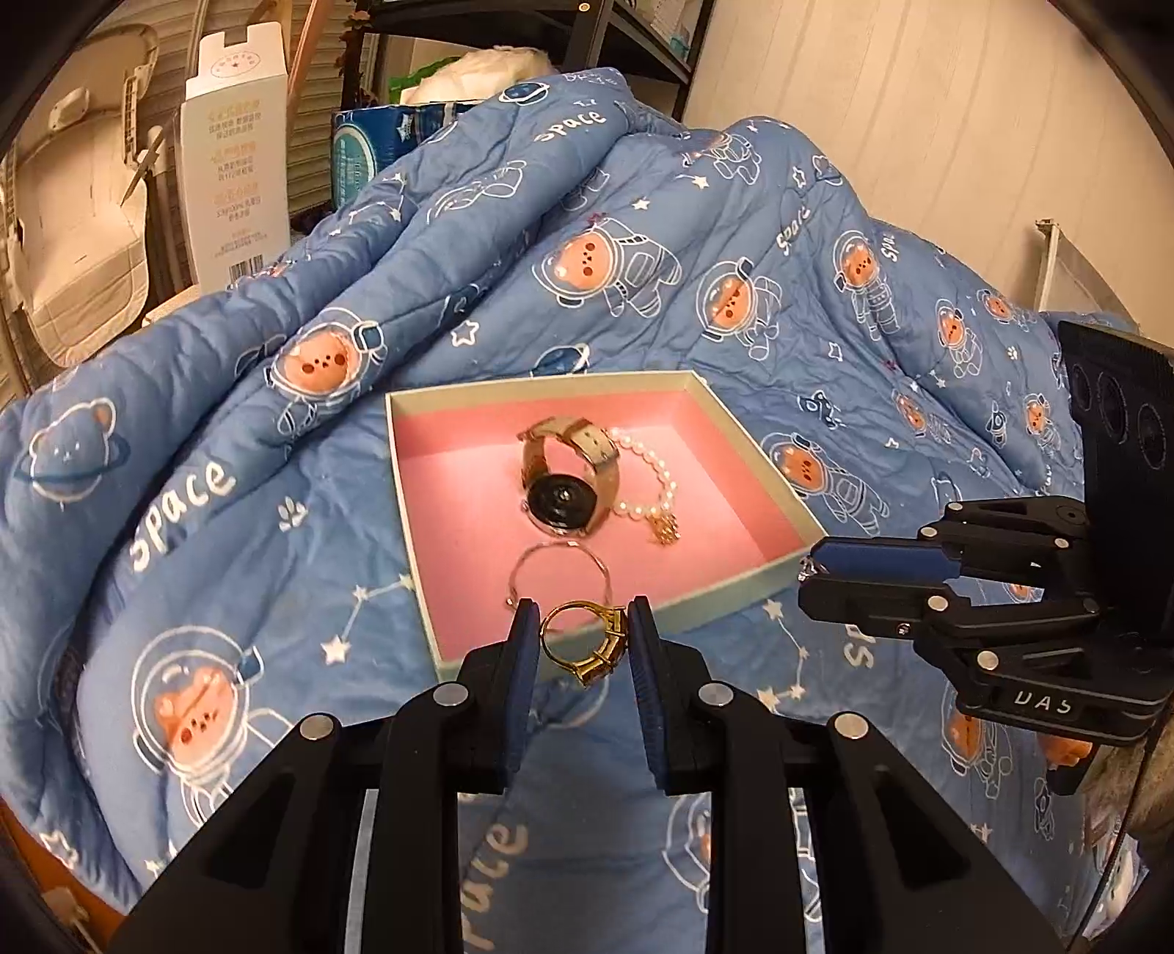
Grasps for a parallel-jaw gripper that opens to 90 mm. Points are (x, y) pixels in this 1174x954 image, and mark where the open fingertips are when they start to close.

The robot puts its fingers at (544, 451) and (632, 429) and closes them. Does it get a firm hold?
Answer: No

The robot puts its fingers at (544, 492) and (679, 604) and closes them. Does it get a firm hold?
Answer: No

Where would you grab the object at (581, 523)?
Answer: [[515, 484], [621, 464]]

